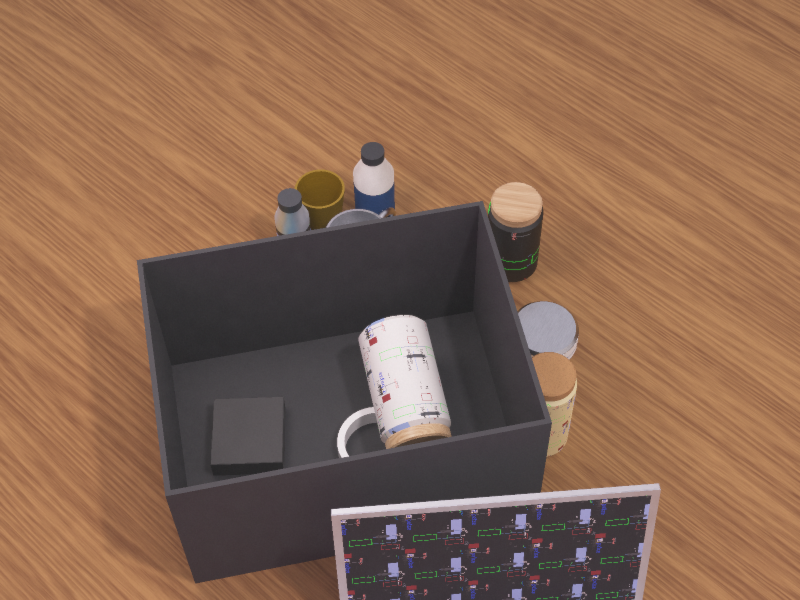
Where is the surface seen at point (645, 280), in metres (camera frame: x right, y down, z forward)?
(0.320, -0.025, 1.774)

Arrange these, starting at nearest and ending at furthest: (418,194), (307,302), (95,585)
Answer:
(95,585) → (307,302) → (418,194)

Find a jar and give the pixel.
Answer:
[404, 381]

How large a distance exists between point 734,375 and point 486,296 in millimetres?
333

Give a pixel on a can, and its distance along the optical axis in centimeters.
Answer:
(549, 328), 169.1 centimeters

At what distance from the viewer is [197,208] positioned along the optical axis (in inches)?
72.87

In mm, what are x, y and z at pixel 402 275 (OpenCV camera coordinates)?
(3, -30, 1649)

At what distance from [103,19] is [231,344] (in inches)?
25.61

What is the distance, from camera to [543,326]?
5.554ft

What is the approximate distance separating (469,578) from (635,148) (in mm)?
726

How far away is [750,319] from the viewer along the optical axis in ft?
5.699

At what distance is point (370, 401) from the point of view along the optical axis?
1672mm

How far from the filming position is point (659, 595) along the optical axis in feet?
5.010

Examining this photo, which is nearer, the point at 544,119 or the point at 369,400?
the point at 369,400

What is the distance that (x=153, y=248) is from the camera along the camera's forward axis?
1813mm

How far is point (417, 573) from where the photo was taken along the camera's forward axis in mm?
1437

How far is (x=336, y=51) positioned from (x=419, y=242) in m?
0.526

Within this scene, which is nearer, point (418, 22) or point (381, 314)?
point (381, 314)

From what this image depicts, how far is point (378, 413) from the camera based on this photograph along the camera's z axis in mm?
1566
